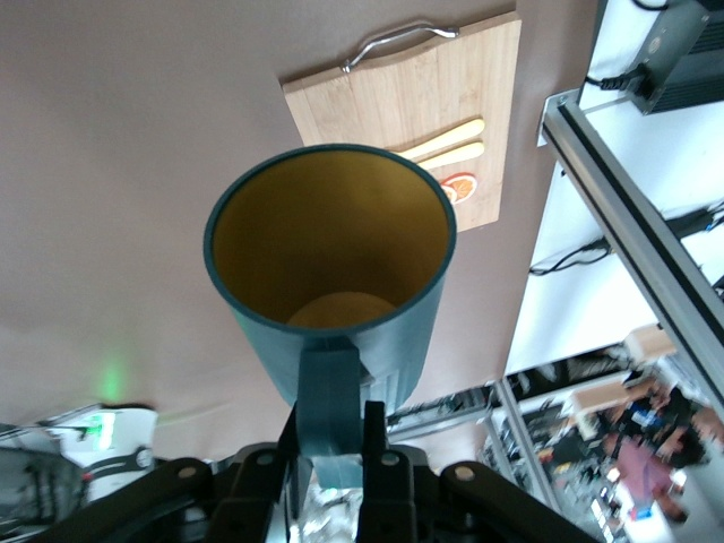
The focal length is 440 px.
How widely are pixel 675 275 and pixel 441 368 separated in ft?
3.183

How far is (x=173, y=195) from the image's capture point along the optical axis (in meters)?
0.519

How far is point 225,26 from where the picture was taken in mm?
376

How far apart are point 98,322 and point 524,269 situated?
2.589 ft

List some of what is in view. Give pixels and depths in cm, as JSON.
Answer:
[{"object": "cup", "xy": [333, 283], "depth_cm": 22.2}]

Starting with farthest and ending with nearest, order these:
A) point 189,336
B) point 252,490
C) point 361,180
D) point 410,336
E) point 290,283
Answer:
1. point 189,336
2. point 290,283
3. point 361,180
4. point 410,336
5. point 252,490

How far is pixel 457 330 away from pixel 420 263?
0.960m

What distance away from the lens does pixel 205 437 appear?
4.445ft

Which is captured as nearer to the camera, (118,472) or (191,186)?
(191,186)

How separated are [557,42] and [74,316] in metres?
0.755

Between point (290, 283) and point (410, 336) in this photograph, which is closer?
point (410, 336)

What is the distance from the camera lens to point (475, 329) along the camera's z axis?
1.131 metres

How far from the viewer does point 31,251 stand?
0.541 meters

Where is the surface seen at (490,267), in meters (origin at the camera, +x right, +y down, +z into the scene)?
(0.245, -0.017, 0.862)

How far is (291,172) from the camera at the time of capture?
0.561 feet

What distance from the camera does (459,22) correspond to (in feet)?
1.380

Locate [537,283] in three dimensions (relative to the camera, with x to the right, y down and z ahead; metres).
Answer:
(0.388, 0.016, 0.985)

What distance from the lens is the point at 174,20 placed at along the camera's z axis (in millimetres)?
362
